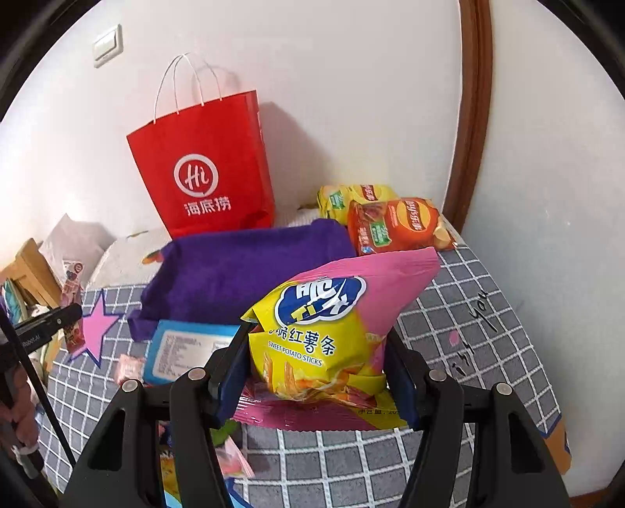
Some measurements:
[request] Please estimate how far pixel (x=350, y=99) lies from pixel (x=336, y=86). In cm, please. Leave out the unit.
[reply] 4.0
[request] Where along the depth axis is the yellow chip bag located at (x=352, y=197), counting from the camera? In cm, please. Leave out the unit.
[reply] 45.8
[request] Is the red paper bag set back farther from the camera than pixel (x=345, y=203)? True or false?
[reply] false
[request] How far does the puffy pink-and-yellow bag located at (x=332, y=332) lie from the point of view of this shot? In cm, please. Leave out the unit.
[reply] 8.5
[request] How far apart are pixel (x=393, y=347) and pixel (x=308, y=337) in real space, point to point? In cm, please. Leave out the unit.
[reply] 3.5
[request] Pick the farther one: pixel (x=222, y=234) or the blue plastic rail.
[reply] blue plastic rail not visible
